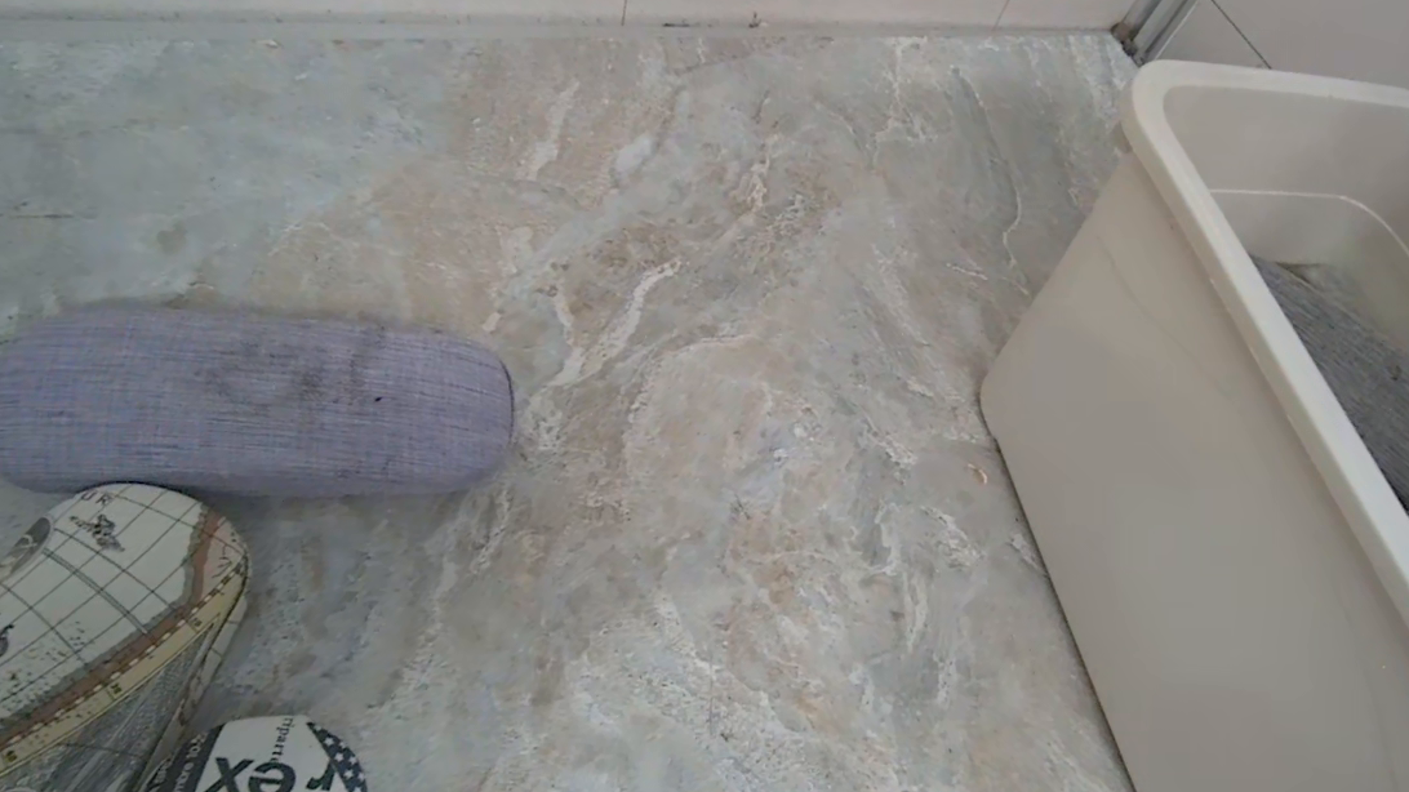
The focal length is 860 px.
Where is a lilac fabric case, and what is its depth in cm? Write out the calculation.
Location: (176, 396)
Opposite edges: (246, 492), (249, 314)
Apparent size = sqrt((249 - 246)**2 + (492 - 314)**2) = 178 px
Real size ~ 5.9 cm
Depth = focal length * real size / apparent size = 860 * 5.9 / 178 = 28.5 cm
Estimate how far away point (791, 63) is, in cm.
53.8
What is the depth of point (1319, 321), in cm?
40.3
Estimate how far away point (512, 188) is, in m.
0.41
